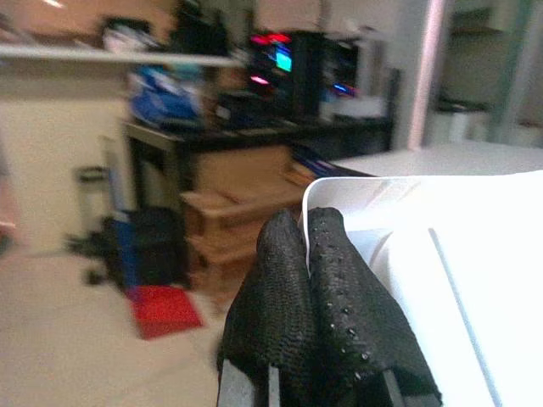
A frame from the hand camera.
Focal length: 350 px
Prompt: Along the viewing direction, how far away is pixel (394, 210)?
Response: 12.8 cm

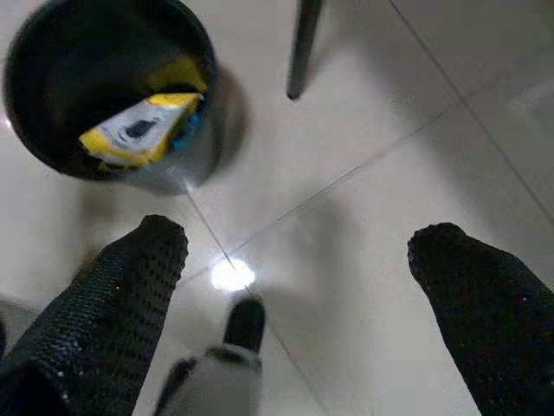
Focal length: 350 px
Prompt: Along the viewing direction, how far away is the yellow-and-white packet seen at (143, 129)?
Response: 56.7 cm

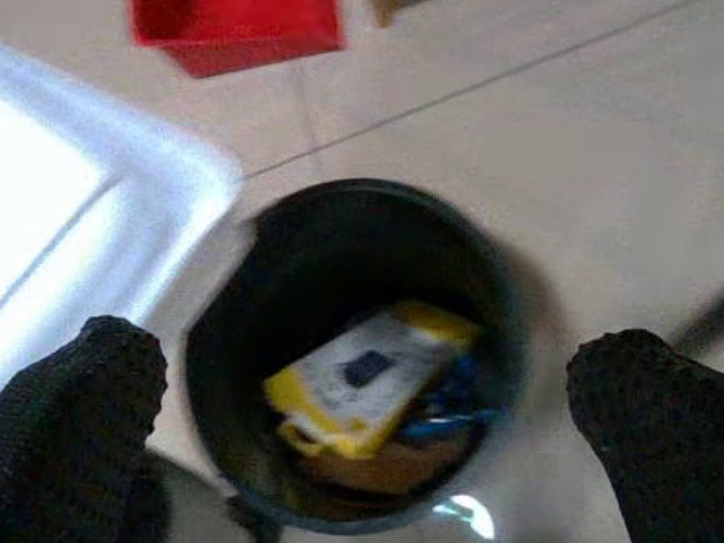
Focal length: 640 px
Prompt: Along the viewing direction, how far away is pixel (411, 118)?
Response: 76.3 cm

